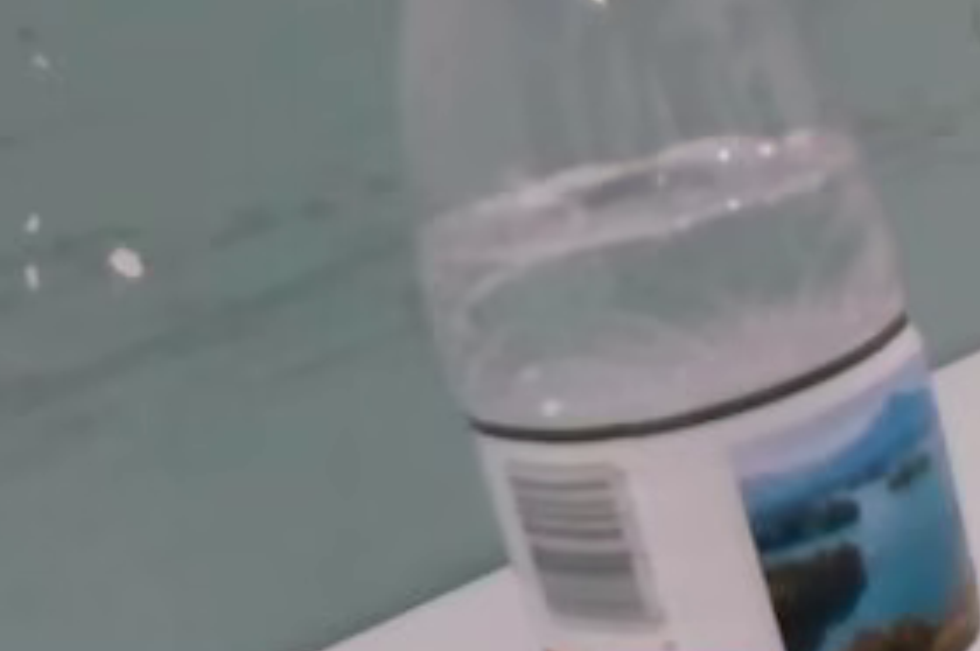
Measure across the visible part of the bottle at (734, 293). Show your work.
Real span ≈ 6.2 cm
Opposite edges: (450, 375), (891, 249)
Apparent span = √((891 - 450)² + (375 - 249)²) = 459 px
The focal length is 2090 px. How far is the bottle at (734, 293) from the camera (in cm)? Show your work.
Depth = focal length × real span / apparent span = 2090 × 6.2 / 459 = 28.2 cm
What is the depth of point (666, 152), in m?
0.278
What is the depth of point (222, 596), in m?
0.591
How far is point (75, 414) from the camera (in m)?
0.568
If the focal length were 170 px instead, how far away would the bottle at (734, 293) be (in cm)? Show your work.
Depth = focal length × real span / apparent span = 170 × 6.2 / 459 = 2.3 cm
